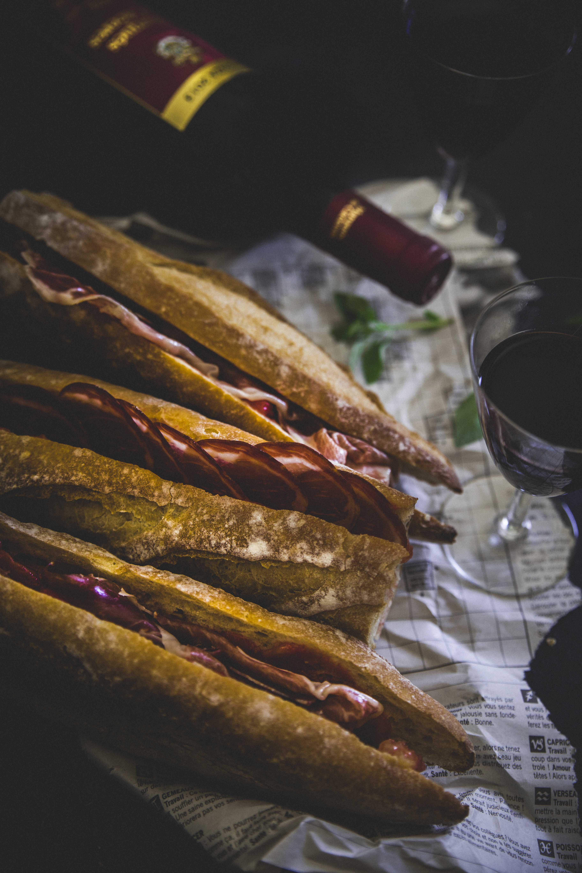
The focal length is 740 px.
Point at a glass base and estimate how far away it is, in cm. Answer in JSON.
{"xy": [498, 554], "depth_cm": 33.6}
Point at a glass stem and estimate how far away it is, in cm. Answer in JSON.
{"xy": [449, 196], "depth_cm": 41.7}
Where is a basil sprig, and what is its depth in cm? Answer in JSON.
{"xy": [373, 332], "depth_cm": 38.6}
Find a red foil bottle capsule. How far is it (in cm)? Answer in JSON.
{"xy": [382, 247], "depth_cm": 34.2}
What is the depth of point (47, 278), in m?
0.300
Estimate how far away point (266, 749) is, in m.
0.240
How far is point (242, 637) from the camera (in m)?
0.261
